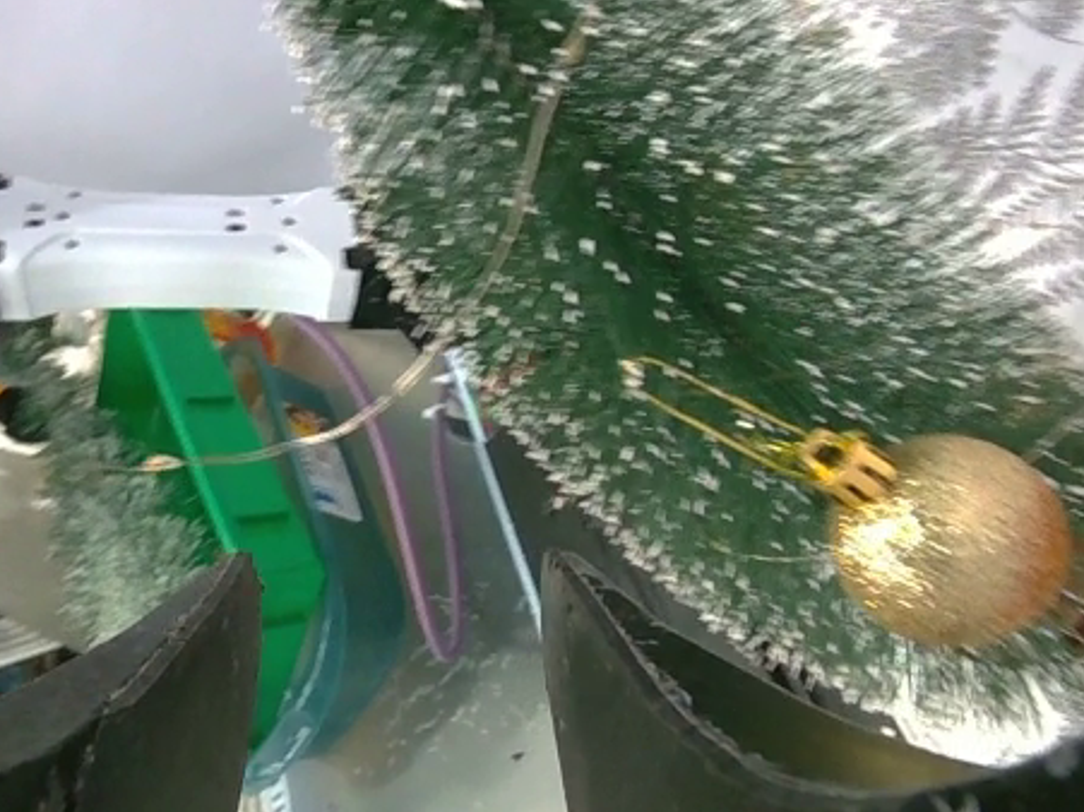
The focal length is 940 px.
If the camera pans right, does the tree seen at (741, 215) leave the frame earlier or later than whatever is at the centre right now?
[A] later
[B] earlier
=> A
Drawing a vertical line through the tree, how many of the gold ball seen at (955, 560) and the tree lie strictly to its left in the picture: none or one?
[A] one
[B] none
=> B
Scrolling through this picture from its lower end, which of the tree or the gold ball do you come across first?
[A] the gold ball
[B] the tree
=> A
